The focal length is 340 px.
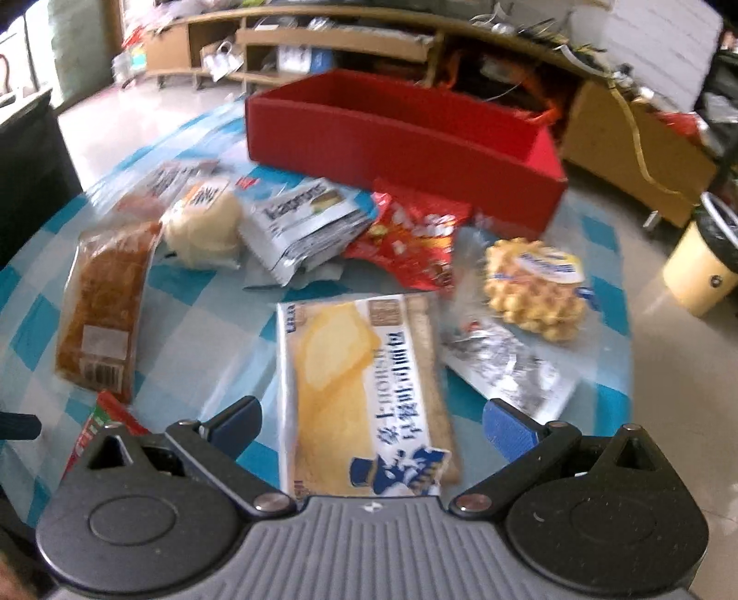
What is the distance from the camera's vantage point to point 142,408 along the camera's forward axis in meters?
0.17

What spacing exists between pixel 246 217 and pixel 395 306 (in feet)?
0.37

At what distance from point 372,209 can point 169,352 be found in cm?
18.7

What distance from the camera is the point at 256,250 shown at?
20.5cm

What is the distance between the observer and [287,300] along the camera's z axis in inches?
8.45

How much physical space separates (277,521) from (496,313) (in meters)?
0.20

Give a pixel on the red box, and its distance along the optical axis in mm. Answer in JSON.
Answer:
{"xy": [397, 134], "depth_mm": 238}

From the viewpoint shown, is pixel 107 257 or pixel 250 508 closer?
pixel 250 508

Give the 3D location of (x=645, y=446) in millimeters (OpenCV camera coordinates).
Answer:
(72, 33, 65)

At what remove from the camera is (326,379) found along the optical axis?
0.17 m

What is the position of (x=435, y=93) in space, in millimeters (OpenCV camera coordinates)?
(76, -275, 346)

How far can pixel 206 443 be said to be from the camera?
0.246ft

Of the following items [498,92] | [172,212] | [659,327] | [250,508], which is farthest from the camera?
[498,92]

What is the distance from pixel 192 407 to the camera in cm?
17.2

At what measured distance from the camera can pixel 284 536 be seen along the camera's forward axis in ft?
0.15

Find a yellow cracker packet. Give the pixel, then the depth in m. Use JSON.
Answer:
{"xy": [360, 387], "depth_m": 0.170}

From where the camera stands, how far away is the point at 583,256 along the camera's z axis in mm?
278

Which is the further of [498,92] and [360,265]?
[498,92]

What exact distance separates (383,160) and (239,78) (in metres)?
1.16
